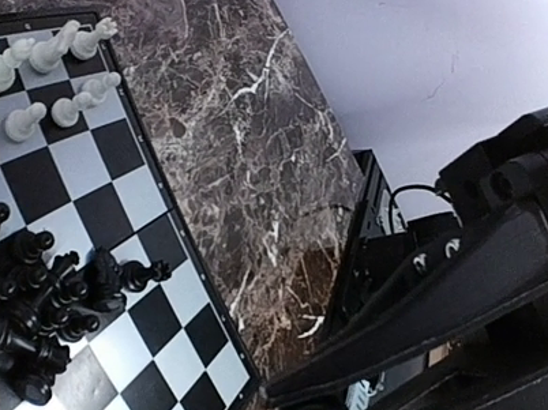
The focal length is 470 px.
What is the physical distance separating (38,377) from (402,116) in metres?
0.60

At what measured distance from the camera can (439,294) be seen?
0.10 meters

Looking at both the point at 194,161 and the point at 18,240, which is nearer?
the point at 18,240

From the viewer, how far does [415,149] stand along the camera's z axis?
67.9 cm

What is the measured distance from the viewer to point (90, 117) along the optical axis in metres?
0.25

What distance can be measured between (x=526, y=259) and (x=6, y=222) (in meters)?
0.20

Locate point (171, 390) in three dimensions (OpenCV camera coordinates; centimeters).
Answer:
(-6.0, 10.5, 24.9)

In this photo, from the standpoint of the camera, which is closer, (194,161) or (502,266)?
(502,266)

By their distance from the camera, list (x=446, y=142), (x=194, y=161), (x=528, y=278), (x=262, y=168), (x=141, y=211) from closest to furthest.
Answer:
1. (x=528, y=278)
2. (x=141, y=211)
3. (x=194, y=161)
4. (x=262, y=168)
5. (x=446, y=142)

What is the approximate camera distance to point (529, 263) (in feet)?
0.33

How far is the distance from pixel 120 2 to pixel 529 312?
325 mm

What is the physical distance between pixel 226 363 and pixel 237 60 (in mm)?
280

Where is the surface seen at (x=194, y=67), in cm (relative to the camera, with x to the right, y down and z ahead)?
(-6.6, -11.4, 37.3)

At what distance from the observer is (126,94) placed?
27.7cm

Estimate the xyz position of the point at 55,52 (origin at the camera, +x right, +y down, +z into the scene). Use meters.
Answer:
(-0.112, -0.080, 0.216)

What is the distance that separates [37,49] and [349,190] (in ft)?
1.47

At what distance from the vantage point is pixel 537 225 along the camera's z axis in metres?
0.10

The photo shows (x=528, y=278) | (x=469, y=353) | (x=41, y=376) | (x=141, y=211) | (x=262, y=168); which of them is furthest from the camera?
(x=262, y=168)

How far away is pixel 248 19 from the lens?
47.5cm

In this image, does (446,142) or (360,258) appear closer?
(360,258)

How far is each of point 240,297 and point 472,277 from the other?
0.27 metres

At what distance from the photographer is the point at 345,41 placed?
0.62 m

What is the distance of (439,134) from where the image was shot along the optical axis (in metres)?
0.65
